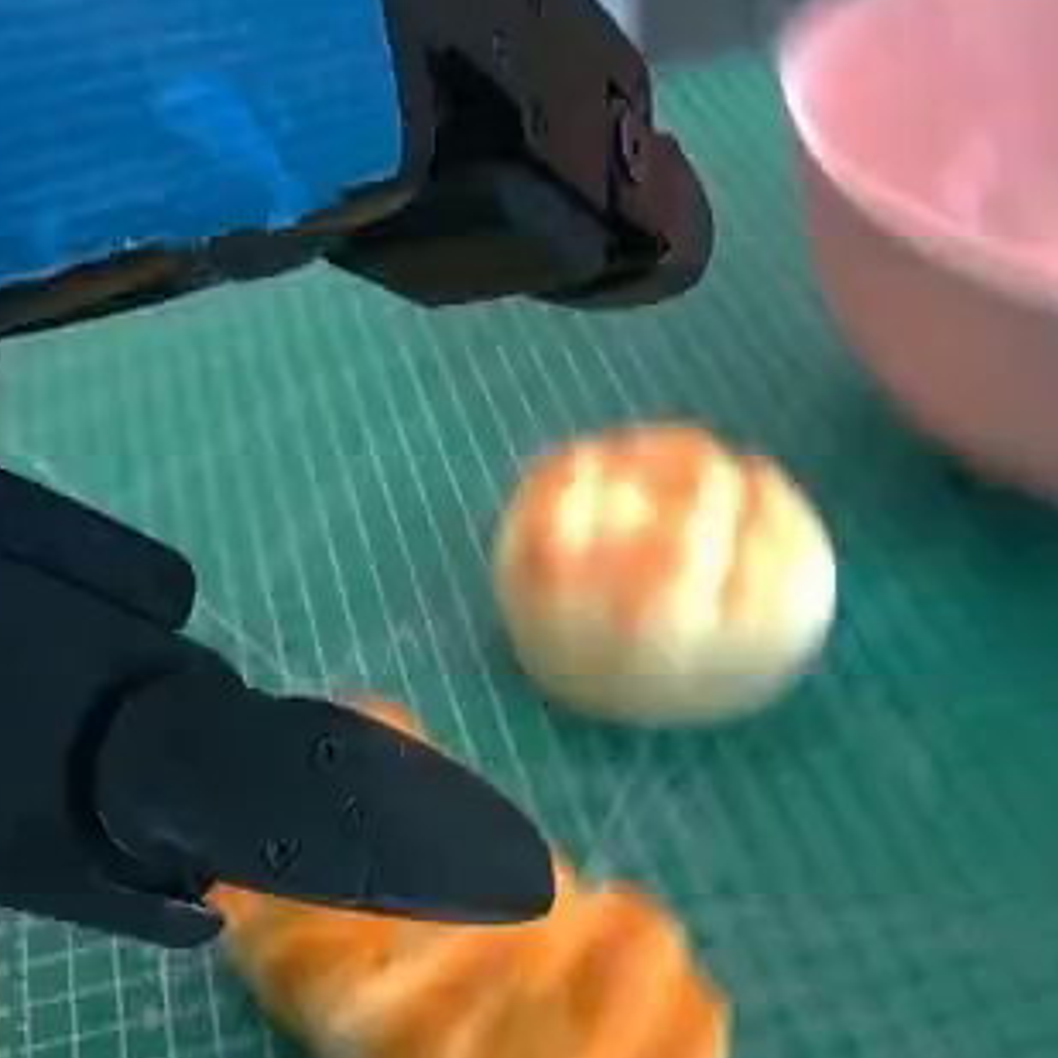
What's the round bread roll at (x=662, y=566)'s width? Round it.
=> About 8 centimeters across.
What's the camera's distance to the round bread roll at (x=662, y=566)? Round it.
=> The depth is 30 centimeters.
